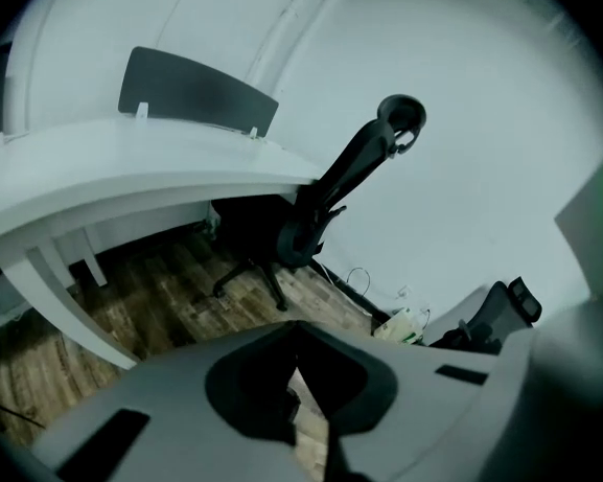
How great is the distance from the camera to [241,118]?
69.2 cm

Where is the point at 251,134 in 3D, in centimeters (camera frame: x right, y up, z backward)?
(-29.1, 63.1, -80.7)

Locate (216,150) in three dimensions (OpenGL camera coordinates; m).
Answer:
(-0.191, 0.209, -0.306)

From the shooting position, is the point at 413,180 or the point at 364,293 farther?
the point at 364,293

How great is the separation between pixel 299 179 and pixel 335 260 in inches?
37.59

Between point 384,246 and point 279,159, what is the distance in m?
0.928

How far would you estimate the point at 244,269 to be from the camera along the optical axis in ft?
2.993

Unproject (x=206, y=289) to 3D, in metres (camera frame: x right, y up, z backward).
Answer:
(-0.554, -0.280, -0.812)

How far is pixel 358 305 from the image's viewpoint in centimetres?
128.5

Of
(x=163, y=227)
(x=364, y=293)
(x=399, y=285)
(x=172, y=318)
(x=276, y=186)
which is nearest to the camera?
(x=276, y=186)

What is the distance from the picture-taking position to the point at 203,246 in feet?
3.394

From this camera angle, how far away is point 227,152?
326 mm

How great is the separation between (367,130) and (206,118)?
0.693 meters

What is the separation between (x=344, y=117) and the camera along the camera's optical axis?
857mm

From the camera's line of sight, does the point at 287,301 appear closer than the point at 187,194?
No

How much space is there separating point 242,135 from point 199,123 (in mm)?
240

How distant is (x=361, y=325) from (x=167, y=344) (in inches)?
49.65

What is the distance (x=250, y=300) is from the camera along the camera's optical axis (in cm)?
89.5

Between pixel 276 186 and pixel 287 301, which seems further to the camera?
pixel 287 301

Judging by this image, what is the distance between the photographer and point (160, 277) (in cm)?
70.4

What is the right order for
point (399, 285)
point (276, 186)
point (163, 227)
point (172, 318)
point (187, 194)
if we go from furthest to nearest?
point (399, 285), point (163, 227), point (172, 318), point (276, 186), point (187, 194)

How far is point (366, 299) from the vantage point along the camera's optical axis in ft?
4.109

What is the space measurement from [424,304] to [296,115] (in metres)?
1.738
